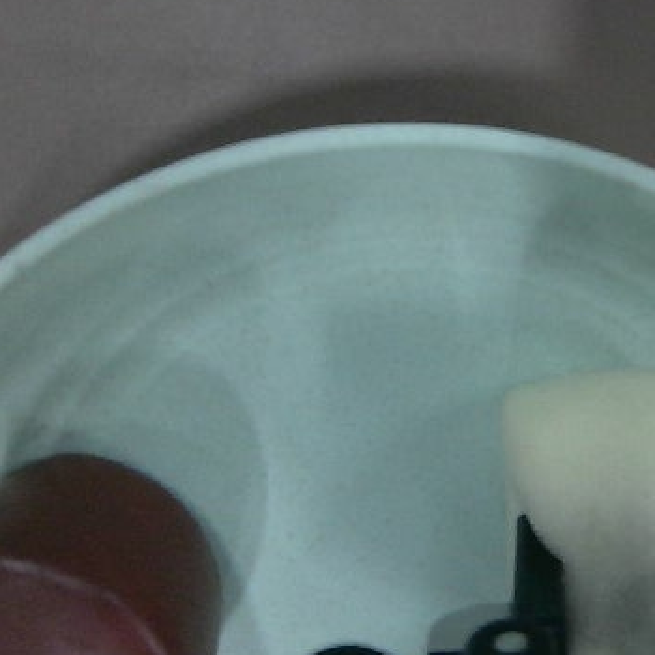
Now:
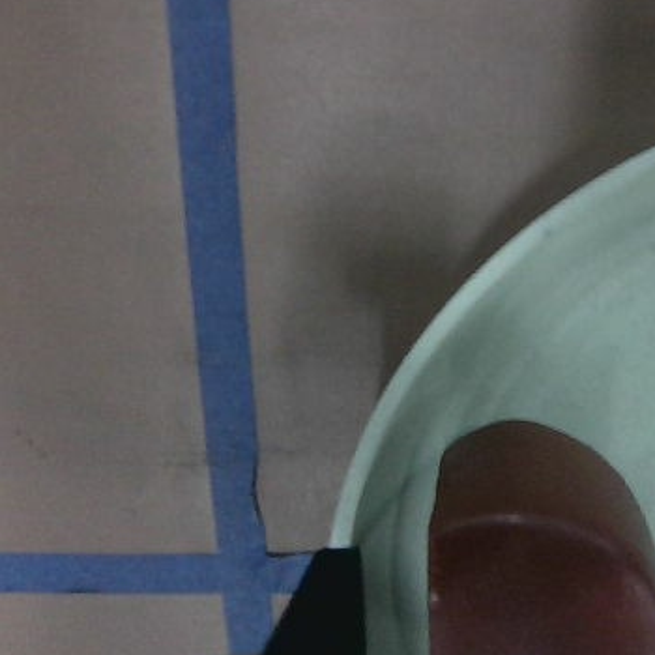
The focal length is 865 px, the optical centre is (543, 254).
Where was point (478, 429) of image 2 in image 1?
[32, 463]
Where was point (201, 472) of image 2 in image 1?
out of view
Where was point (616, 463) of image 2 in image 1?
[199, 498]
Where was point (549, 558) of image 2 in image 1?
[41, 600]
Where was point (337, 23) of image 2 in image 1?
out of view
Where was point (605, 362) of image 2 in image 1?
[176, 397]
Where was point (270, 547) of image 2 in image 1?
out of view
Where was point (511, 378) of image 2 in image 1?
[70, 412]
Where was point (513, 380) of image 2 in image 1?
[73, 414]
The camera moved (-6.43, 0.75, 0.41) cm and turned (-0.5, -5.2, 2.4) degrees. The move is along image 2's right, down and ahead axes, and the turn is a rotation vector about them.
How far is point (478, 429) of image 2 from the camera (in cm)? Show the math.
Match in image 1: (32, 463)
Lens distortion: small
Corrected for the turn = (32, 463) rotated by (0.5, 5.2, -2.4) degrees = (142, 464)
Shift in x = 142 - 478 = -336 px
Pixels from centre = 142 - 543 = -401 px
Depth = (focal length * move right - pixels from centre * move ahead) / shift = (865 * (-6.43) - (-401) * 0.41) / (-336) = (-5561.95 - (-164.41)) / (-336) = -5397.54 / (-336) = 16.1 cm
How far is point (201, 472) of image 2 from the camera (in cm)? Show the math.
Match in image 1: out of view, so can't triangulate
Depth ~ 17.3 cm
